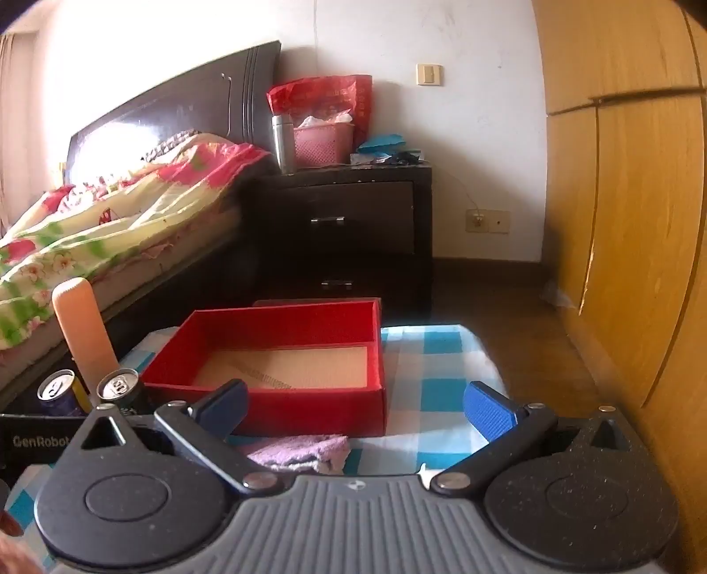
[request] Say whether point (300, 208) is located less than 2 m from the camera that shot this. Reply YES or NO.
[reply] YES.
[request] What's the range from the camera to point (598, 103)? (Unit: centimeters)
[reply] Around 50 cm.
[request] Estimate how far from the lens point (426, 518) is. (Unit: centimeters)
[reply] Around 5 cm.
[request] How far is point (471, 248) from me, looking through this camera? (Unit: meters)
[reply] Around 1.20 m.
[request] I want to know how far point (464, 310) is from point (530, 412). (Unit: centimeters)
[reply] Around 100 cm.
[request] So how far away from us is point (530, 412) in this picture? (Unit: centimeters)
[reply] Around 8 cm.
